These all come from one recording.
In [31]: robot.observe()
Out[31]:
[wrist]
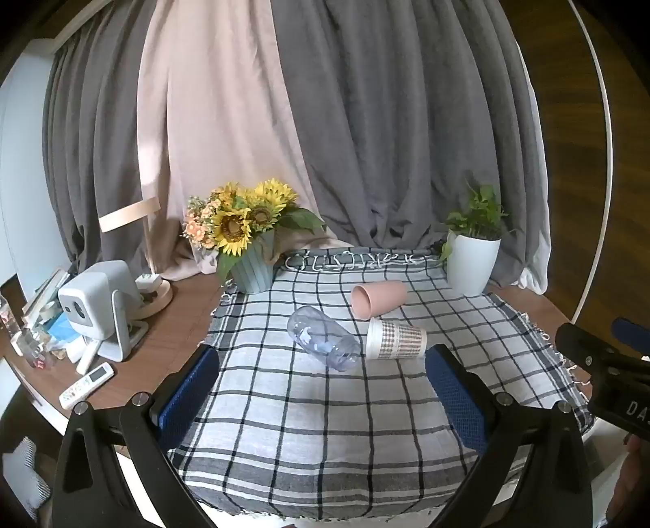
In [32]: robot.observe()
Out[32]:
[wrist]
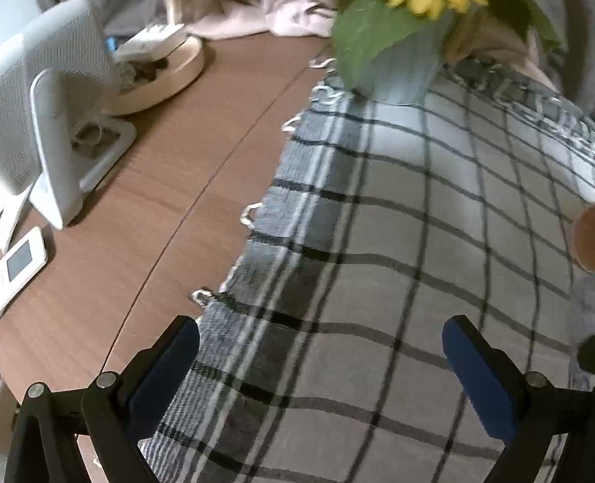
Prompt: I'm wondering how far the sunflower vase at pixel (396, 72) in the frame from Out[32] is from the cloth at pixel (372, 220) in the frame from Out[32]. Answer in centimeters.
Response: around 16.9 cm

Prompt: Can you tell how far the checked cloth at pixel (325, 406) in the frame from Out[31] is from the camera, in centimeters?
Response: around 32.6 cm

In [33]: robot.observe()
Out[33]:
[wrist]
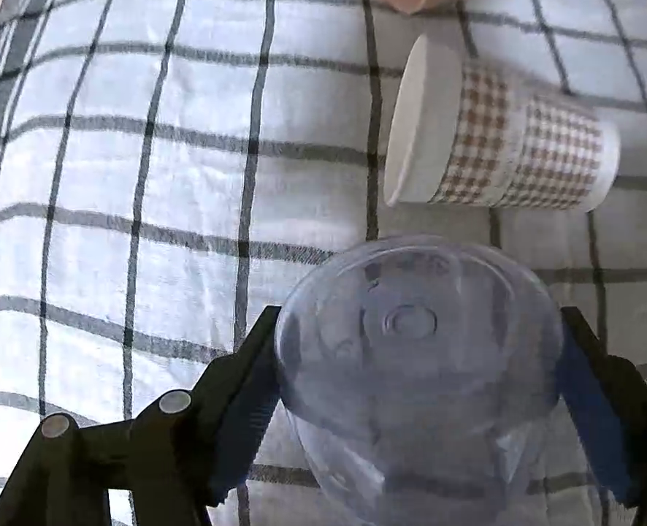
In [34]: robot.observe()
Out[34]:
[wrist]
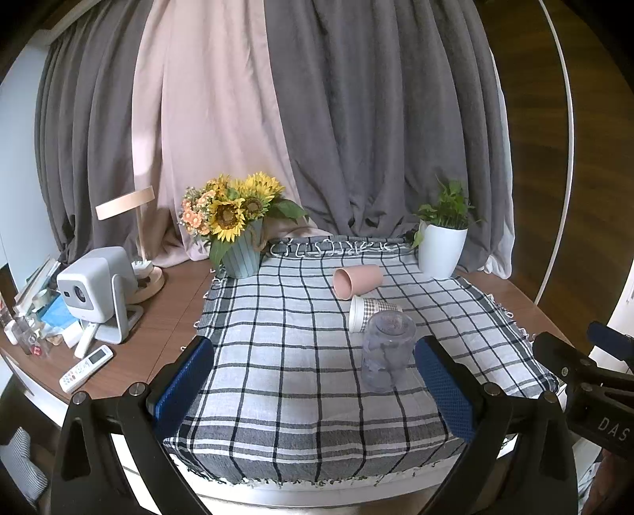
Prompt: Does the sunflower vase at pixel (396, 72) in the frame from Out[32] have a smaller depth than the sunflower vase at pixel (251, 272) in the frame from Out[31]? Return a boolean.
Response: true

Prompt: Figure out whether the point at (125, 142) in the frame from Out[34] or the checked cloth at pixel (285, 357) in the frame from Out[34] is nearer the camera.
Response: the checked cloth at pixel (285, 357) in the frame from Out[34]

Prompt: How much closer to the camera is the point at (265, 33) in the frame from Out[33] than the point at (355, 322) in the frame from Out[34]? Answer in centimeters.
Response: 18.9 cm

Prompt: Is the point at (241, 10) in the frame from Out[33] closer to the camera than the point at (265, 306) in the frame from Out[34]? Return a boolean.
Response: true

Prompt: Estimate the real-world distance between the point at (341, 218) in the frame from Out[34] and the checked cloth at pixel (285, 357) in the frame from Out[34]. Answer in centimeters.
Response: around 47.5 cm

